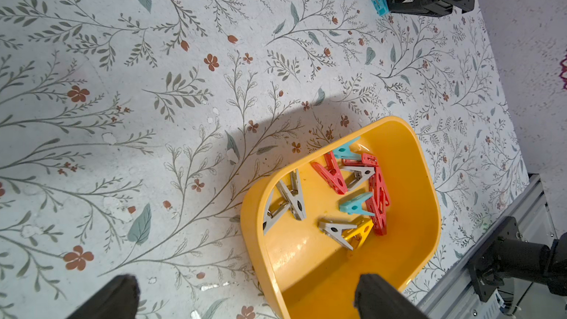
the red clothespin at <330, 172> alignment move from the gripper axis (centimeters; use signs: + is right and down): [9.1, 7.6]
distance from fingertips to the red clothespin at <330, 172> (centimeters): 23.1
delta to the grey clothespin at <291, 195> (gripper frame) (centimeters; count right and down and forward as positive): [3.9, 8.4, 16.5]
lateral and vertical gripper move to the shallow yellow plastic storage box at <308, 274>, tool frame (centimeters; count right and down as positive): [5.9, 16.0]
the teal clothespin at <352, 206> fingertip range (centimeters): 25.3
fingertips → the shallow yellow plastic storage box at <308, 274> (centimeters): 21.3
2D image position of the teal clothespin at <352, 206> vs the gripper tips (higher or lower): higher
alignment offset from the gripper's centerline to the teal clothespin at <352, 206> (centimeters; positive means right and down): [12.3, 11.8]
